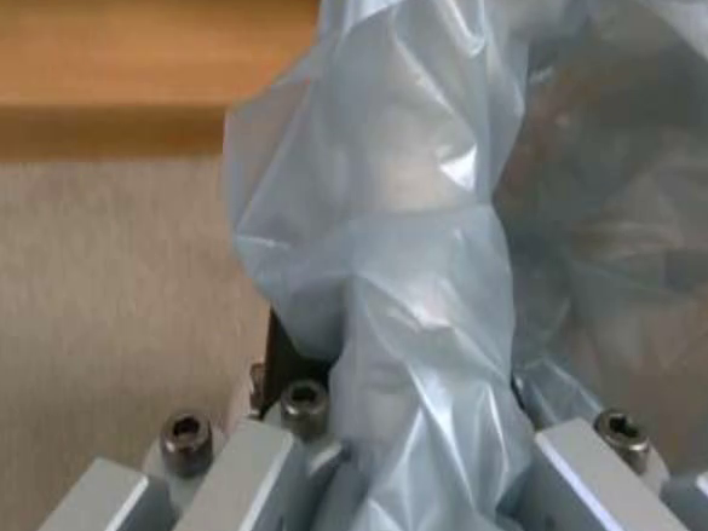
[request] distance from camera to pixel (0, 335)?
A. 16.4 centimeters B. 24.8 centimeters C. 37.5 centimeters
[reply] C
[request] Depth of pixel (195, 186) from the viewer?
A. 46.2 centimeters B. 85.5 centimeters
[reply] A
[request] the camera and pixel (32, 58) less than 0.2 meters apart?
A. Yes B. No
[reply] B
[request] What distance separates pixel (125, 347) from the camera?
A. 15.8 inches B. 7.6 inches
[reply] A
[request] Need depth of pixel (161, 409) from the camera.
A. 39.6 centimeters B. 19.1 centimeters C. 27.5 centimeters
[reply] A
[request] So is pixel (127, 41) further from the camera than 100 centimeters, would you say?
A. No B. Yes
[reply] A
